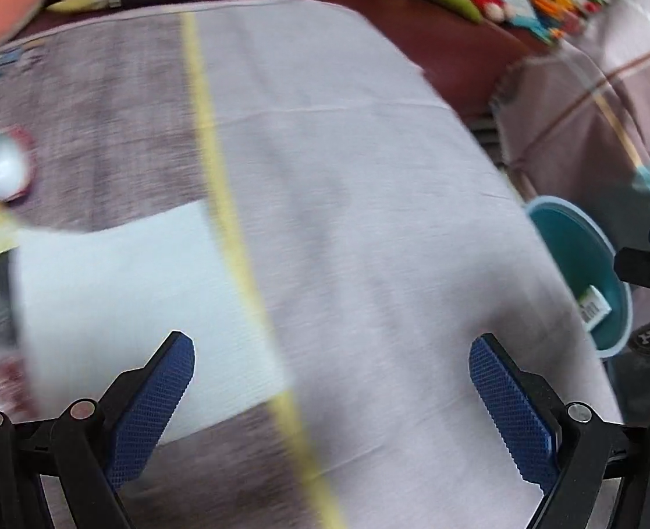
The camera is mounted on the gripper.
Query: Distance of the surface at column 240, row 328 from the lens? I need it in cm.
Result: 19 cm
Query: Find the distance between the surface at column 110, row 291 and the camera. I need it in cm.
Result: 18 cm
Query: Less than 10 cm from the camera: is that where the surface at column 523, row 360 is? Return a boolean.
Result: false
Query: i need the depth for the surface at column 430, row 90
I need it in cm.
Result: 36 cm
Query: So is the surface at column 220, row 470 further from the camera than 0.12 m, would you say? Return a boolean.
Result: true
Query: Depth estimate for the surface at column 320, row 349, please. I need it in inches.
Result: 8 in
